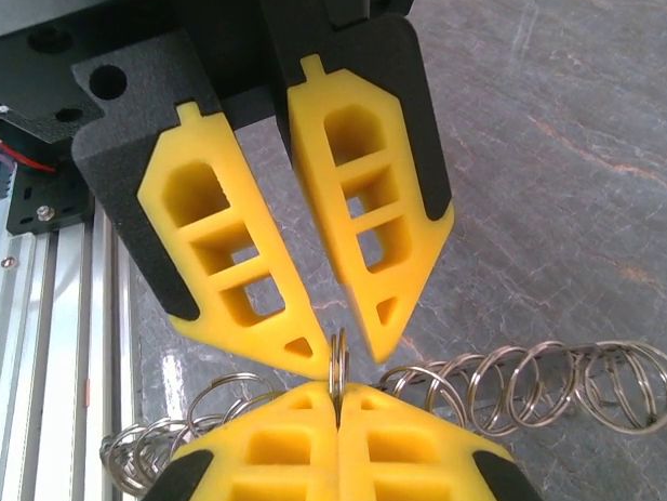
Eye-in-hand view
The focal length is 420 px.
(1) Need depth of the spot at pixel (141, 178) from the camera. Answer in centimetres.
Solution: ~7.7 centimetres
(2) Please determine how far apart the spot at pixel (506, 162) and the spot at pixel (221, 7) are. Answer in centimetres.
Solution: ~35.0 centimetres
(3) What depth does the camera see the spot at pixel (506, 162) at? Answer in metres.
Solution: ~0.378 metres
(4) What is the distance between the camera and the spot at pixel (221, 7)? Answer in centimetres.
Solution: ~7.9 centimetres
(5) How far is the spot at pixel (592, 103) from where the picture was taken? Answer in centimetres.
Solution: ~41.6 centimetres
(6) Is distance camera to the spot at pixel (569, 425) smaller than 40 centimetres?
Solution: Yes
